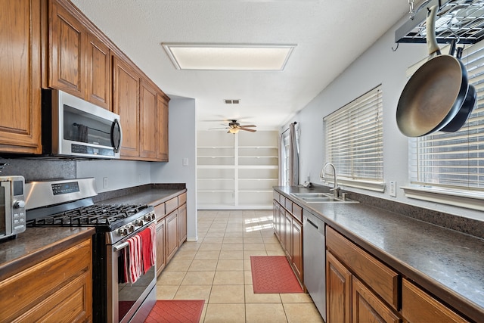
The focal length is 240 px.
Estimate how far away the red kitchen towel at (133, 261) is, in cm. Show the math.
Opposite edges: (133, 236), (135, 282)
Actual size ≈ 32.6 cm
Apparent size = √((135 - 133)² + (282 - 236)²) = 46 px
Depth = focal length × actual size / apparent size = 240 × 32.6 / 46 = 170.1 cm
